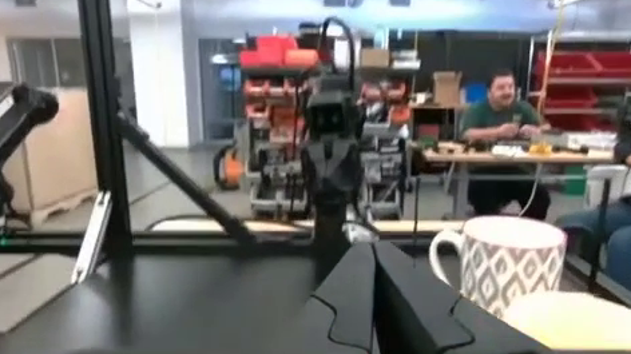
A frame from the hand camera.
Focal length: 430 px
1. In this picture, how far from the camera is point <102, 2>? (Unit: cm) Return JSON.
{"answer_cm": 63.9}
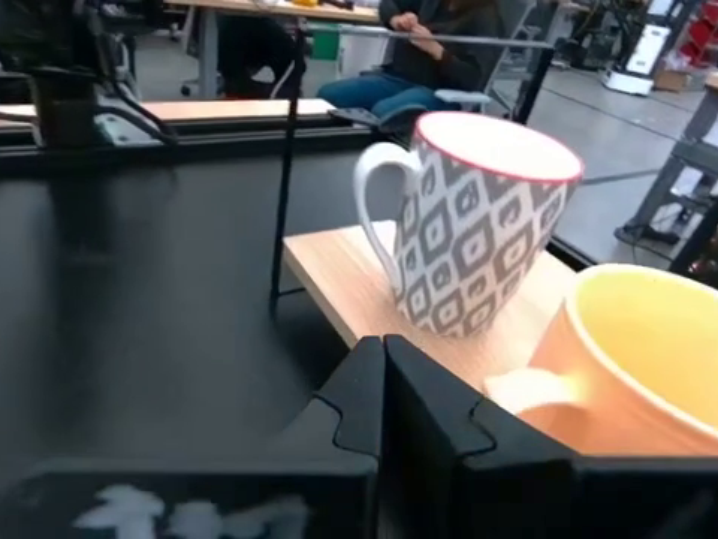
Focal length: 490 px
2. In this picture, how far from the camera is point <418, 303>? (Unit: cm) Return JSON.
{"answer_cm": 26.8}
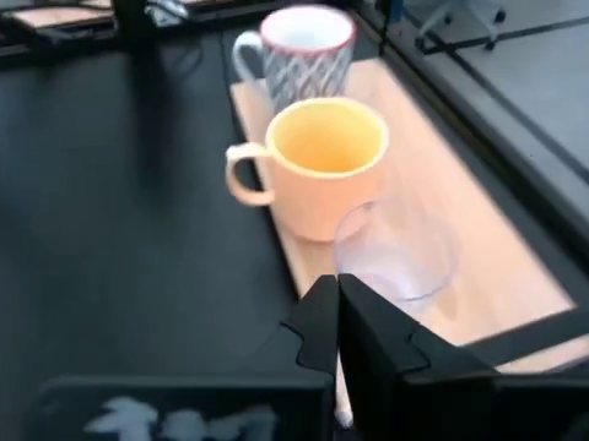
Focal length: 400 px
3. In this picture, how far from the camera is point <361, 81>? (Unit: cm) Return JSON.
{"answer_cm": 47.7}
